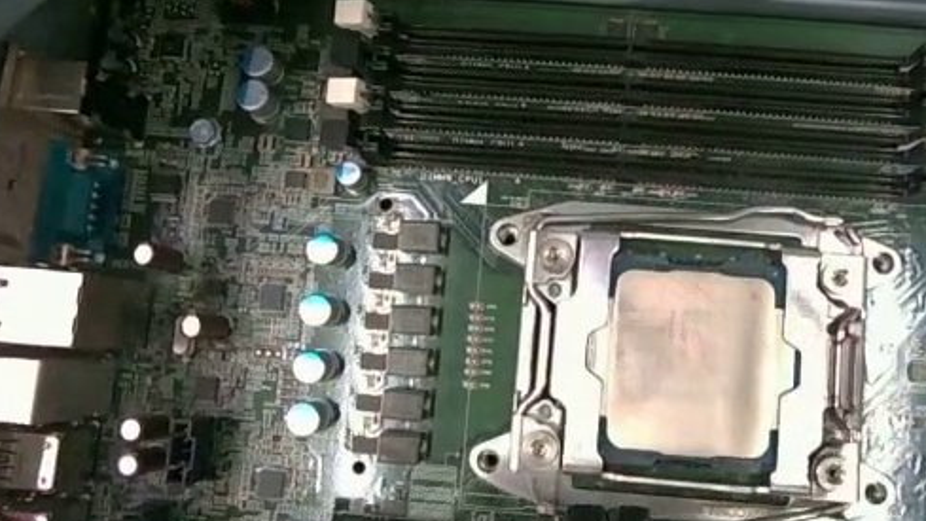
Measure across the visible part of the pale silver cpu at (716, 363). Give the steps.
Actual size ≈ 8.4 cm
Edges: (519, 357), (869, 369)
Apparent size = sqrt((869 - 519)^2 + (369 - 357)^2) = 350 px
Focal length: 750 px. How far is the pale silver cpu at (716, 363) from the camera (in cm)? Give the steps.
Distance from the camera = focal length * actual size / apparent size = 750 * 8.4 / 350 = 18.0 cm
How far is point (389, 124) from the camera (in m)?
0.19
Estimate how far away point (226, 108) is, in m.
0.20
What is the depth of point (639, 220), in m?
0.19
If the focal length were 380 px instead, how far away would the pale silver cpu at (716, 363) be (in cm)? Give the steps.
Distance from the camera = focal length * actual size / apparent size = 380 * 8.4 / 350 = 9.1 cm
